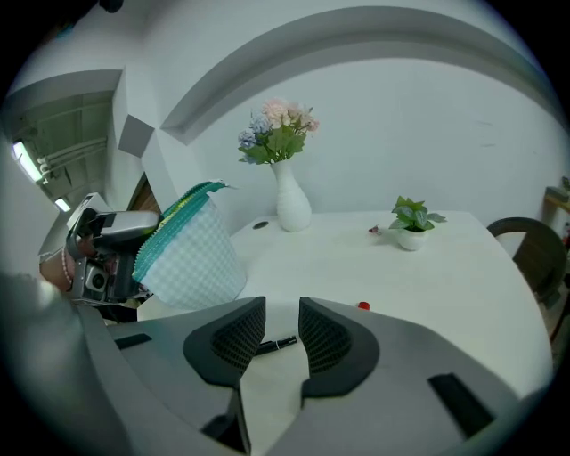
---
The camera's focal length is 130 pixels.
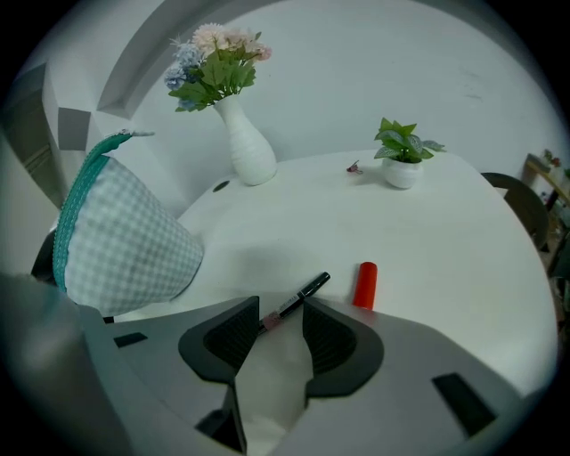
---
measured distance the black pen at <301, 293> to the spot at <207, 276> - 5.2 in
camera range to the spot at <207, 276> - 6.6 in
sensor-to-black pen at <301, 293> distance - 4.7 in
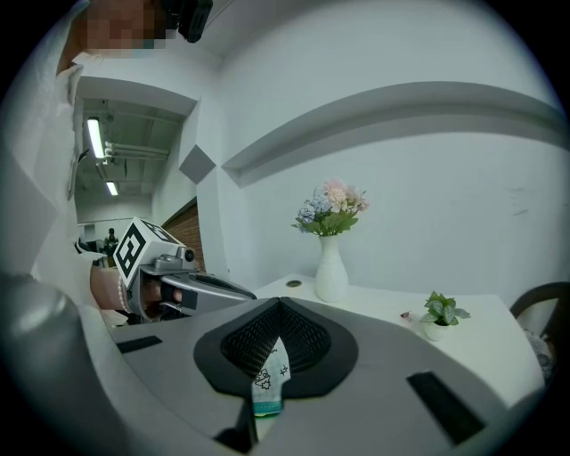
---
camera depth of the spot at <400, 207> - 17.2 in
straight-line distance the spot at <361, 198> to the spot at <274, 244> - 22.8 in
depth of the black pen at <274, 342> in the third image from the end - 5.2 in
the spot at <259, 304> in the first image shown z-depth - 3.8 in
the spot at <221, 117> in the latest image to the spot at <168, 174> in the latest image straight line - 74.4 in
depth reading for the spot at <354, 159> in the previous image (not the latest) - 10.3 in
